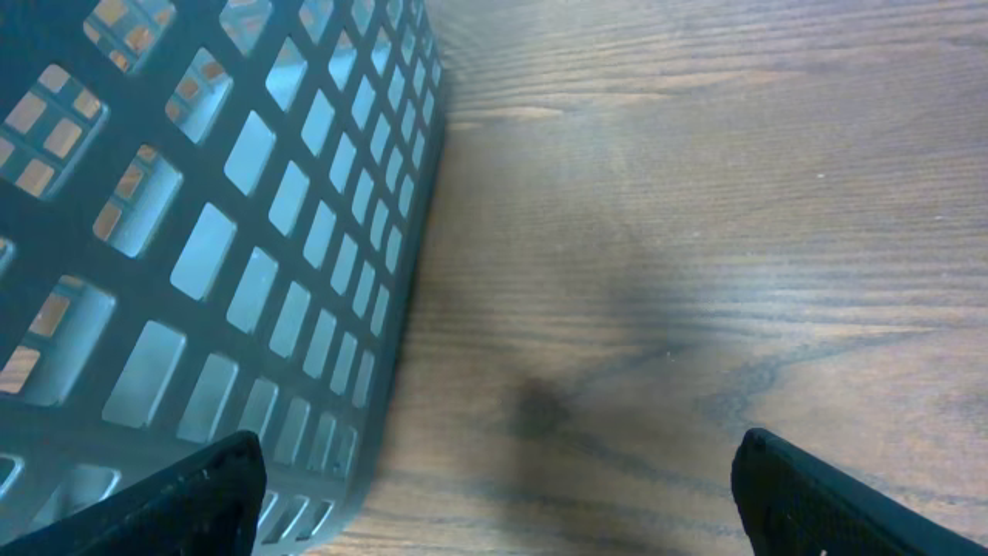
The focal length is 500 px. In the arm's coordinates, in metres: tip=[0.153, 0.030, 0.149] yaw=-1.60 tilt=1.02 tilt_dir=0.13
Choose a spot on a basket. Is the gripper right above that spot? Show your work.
Basket: at (221, 128)
Going straight down, the gripper lands at: (578, 527)
Gap right in the image ≈ -0.073 m
Gap up in the image ≈ 0.085 m
Image right, in the arm's axes = (cos(yaw), sin(yaw)) = (cos(-1.60), sin(-1.60)) = (-0.029, -1.000)
Image up, in the arm's axes = (-sin(yaw), cos(yaw)) = (1.000, -0.029)
Move = gap right × image right + gap up × image up = -0.073 × (-0.029, -1.000) + 0.085 × (1.000, -0.029) = (0.087, 0.071) m
Target = tip + move = (0.153, 0.030) + (0.087, 0.071) = (0.240, 0.101) m
Length of the move = √(0.087² + 0.071²) = 0.112 m
Lined up (within 0.02 m)? 0.112 ≥ 0.02, so no
